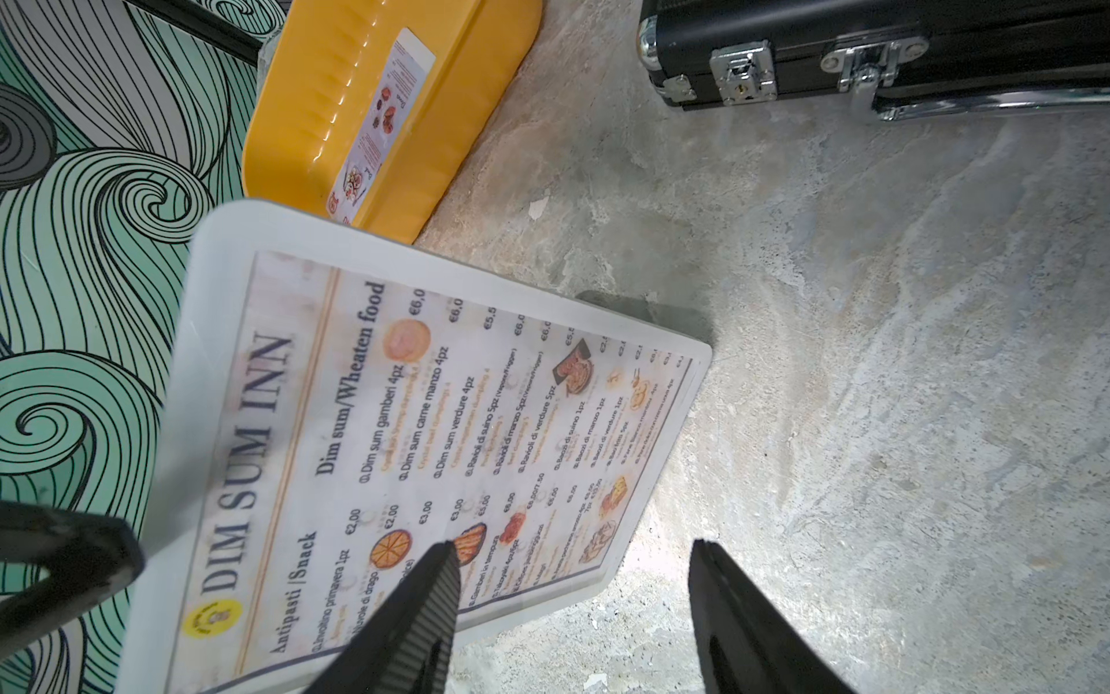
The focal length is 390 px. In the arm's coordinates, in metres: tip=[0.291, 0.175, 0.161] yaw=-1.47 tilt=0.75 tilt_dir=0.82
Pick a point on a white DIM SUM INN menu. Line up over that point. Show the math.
White DIM SUM INN menu: at (422, 417)
Going straight down, the gripper lands at: (710, 455)
Offset right in the image ≈ -0.065 m
Offset up in the image ≈ 0.030 m
Image right, in the arm's axes = (cos(yaw), sin(yaw)) = (cos(-1.47), sin(-1.47)) = (0.101, -0.995)
Image up, in the arm's axes = (-sin(yaw), cos(yaw)) = (0.995, 0.101)
Move = offset right · image right + offset up · image up = -0.065 · (0.101, -0.995) + 0.030 · (0.995, 0.101) = (0.023, 0.068) m
Goal = tip + move = (0.291, 0.175) + (0.023, 0.068) = (0.314, 0.243) m
Length of the move = √(0.023² + 0.068²) = 0.072 m
Lined up already (within 0.02 m)? 0.072 ≥ 0.02, so no
